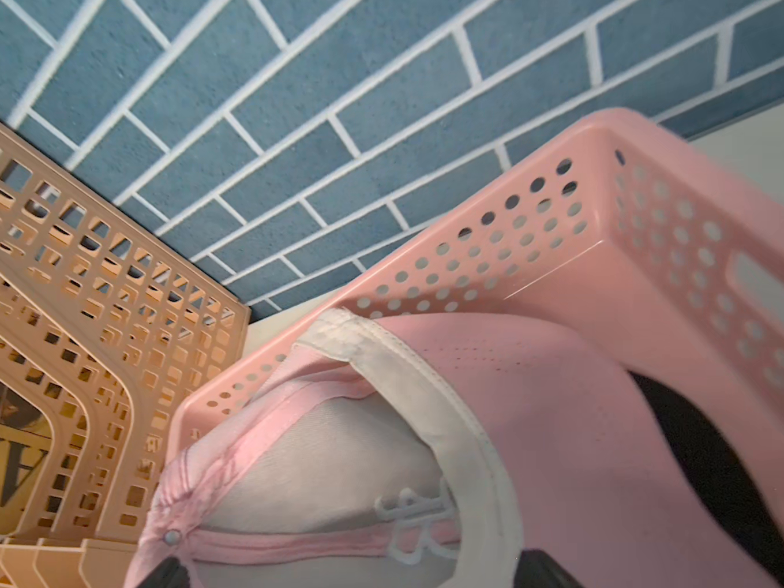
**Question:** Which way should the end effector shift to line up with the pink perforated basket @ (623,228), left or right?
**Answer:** Right.

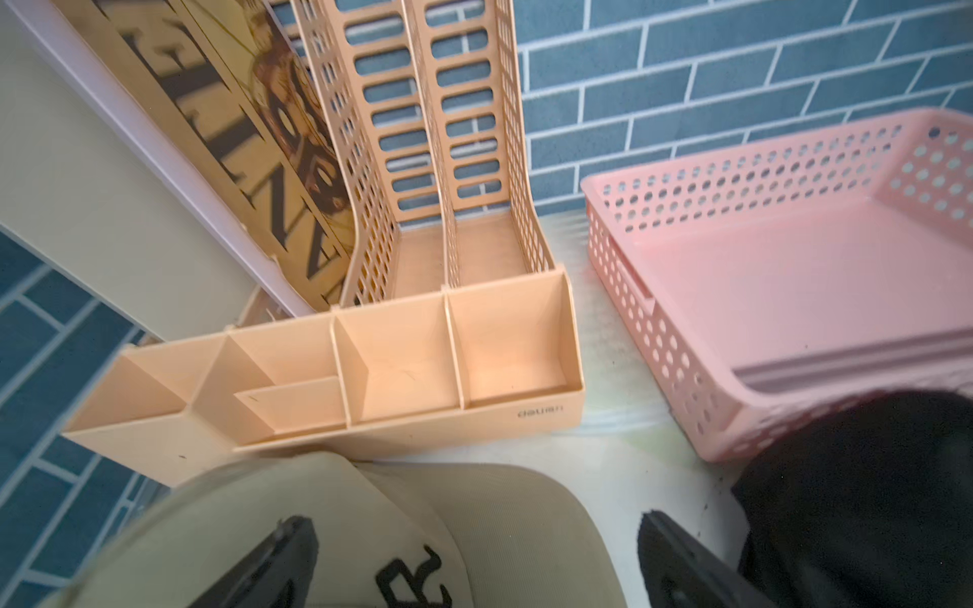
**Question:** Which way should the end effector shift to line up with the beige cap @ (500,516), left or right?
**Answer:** Right.

